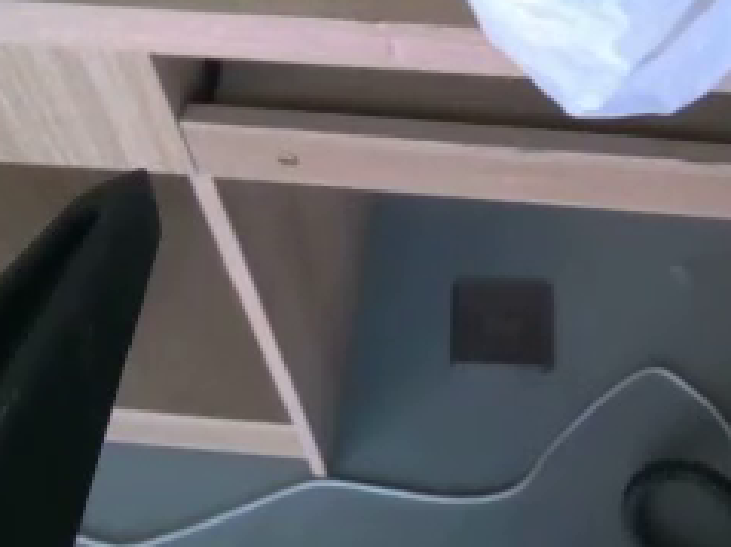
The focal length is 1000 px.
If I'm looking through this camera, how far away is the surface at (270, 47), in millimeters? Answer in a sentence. In this image, the depth of the surface at (270, 47) is roughly 472 mm.
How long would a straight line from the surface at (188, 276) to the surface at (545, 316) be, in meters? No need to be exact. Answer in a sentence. The segment joining the surface at (188, 276) and the surface at (545, 316) has a length of 0.41 m.
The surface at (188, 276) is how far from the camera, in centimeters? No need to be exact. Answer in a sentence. From where the picture was taken, the surface at (188, 276) is about 110 cm away.
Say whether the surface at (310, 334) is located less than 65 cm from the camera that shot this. nope
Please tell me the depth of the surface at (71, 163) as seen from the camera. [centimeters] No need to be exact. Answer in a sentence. The surface at (71, 163) sits 61 cm from the camera.
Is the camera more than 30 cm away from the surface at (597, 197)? yep
